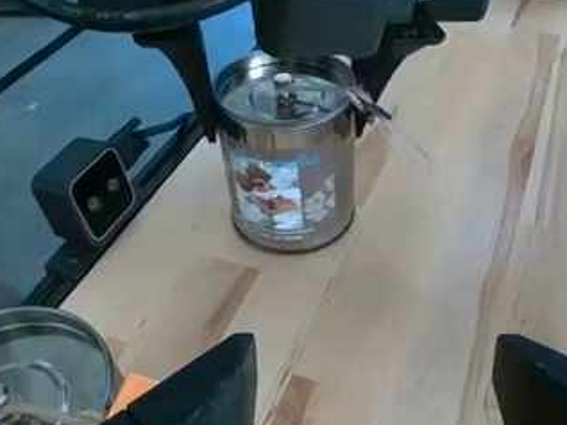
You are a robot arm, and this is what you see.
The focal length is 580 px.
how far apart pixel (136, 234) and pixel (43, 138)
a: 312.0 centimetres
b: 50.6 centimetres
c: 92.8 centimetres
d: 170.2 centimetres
d: 170.2 centimetres
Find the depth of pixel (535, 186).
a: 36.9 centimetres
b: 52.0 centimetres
a: 36.9 centimetres
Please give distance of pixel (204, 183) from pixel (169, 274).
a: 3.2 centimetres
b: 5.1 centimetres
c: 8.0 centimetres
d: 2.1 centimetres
c: 8.0 centimetres
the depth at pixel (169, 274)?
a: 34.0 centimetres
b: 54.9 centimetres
a: 34.0 centimetres
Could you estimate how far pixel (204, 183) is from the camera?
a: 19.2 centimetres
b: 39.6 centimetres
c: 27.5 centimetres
b: 39.6 centimetres
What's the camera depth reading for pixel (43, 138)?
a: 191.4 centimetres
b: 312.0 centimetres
a: 191.4 centimetres
